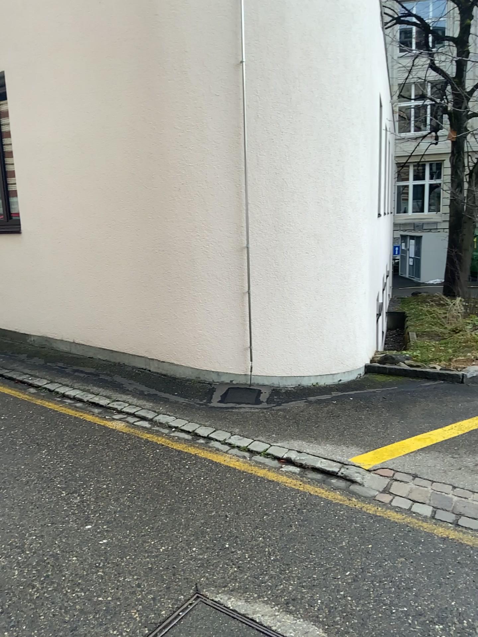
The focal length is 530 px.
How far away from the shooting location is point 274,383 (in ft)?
16.3

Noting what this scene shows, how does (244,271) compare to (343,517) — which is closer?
(343,517)

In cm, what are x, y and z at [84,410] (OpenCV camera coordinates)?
(-126, 82, 436)

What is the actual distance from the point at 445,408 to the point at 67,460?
297 centimetres

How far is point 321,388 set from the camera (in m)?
4.94

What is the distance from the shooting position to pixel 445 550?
99.3 inches

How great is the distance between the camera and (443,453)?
3.53 meters

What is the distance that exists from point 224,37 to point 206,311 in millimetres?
2314

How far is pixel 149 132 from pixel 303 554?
3.71 m

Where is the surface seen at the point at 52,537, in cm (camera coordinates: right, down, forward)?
(-91, 111, 261)

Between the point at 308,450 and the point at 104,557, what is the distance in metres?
1.61

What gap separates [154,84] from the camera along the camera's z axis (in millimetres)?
4594

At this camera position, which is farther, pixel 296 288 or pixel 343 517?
pixel 296 288

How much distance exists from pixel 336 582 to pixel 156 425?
2085mm

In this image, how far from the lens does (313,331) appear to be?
16.3 feet

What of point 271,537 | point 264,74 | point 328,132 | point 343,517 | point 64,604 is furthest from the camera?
point 328,132

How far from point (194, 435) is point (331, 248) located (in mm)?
2192

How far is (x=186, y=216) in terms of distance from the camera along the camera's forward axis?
4715mm

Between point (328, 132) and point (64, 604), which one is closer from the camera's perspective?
point (64, 604)

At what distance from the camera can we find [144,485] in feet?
10.3

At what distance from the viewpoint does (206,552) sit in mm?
2506

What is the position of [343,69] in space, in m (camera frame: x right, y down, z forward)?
(0.98, -2.25, 4.93)

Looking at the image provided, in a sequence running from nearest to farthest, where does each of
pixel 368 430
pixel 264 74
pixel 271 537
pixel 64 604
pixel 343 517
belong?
1. pixel 64 604
2. pixel 271 537
3. pixel 343 517
4. pixel 368 430
5. pixel 264 74
